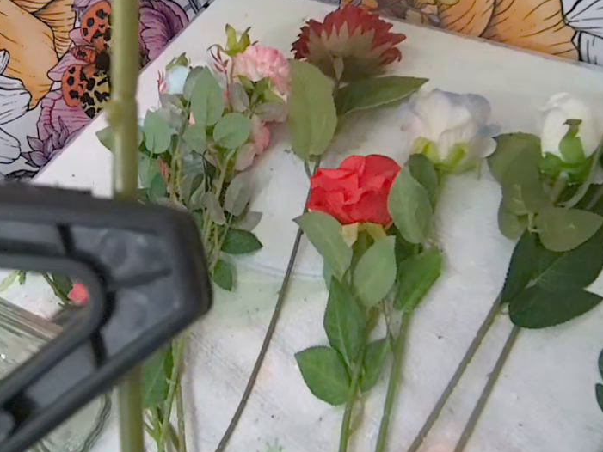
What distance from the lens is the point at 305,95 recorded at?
1.706 feet

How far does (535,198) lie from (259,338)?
22.2 centimetres

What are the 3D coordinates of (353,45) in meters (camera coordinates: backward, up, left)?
(-0.536, 0.156, -0.043)

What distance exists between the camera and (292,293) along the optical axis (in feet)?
1.545

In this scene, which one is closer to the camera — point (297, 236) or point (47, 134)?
point (297, 236)

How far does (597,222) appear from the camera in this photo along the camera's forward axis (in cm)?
43.1

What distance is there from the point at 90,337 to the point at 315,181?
1.341 ft

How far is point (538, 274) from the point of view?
1.384ft

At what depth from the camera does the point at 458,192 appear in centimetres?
48.2

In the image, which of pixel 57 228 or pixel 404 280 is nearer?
pixel 57 228

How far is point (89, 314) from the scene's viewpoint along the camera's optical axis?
0.077 metres

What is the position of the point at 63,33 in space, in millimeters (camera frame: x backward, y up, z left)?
(-680, 227, 304)

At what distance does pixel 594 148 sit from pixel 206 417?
0.329m

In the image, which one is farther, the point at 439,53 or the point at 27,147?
the point at 27,147

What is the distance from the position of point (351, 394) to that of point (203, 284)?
0.348m

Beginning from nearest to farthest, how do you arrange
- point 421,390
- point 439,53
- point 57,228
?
point 57,228
point 421,390
point 439,53

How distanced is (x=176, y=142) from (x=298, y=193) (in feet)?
0.418

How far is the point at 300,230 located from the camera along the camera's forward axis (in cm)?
50.0

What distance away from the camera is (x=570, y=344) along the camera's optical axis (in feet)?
1.324

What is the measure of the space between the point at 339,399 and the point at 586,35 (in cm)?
35.4

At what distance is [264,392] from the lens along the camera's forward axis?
0.434 m

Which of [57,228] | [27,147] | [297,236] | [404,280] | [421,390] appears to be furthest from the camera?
[27,147]

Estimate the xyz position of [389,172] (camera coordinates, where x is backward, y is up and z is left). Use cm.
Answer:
(-45.1, 3.9, -6.2)
